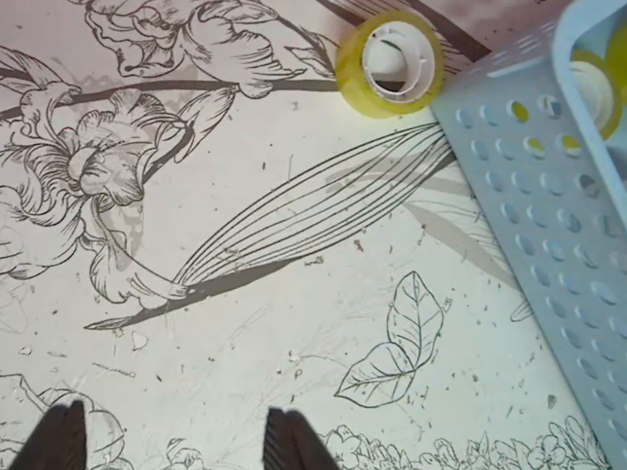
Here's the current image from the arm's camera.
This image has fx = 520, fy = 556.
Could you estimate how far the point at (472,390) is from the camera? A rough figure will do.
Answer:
29 cm
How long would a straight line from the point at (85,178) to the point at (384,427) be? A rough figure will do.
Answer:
18 cm
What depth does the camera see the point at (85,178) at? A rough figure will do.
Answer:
21 cm
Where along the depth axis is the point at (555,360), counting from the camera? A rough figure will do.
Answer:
31 cm
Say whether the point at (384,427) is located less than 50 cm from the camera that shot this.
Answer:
yep
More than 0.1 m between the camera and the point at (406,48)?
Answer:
yep
